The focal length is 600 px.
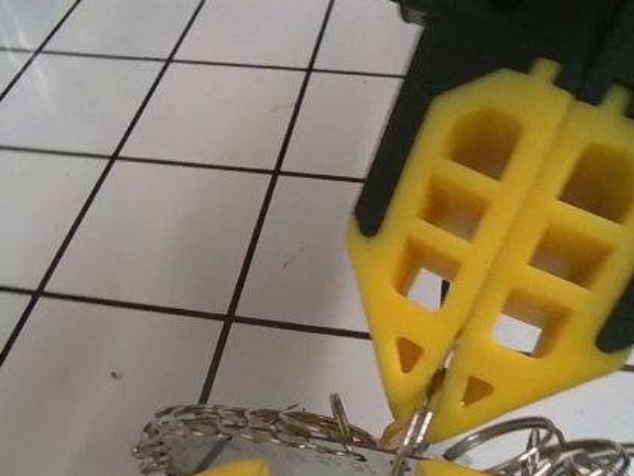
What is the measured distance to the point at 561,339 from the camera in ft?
0.314

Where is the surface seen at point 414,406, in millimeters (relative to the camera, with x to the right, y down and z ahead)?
(17, 30, 106)

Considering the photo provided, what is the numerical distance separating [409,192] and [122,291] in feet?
0.758

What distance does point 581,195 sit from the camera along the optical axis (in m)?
0.102

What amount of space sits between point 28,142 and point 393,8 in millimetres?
274

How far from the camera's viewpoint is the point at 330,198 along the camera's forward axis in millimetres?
335

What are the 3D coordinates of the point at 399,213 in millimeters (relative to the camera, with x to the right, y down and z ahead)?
(14, -4, 104)

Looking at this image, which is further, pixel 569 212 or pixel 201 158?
pixel 201 158

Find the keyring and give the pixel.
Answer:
[250, 431]

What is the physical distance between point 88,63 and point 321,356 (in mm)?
289

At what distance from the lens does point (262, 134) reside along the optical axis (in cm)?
37.3

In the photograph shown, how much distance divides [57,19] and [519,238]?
0.474m

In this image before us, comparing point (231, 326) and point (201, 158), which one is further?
point (201, 158)

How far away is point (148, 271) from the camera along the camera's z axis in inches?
12.15

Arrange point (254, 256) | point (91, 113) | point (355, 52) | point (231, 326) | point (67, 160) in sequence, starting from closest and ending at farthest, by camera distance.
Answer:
point (231, 326) → point (254, 256) → point (67, 160) → point (91, 113) → point (355, 52)

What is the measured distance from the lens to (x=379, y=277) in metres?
0.106

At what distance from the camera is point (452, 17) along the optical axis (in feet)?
0.325

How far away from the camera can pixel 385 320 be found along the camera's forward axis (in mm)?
106
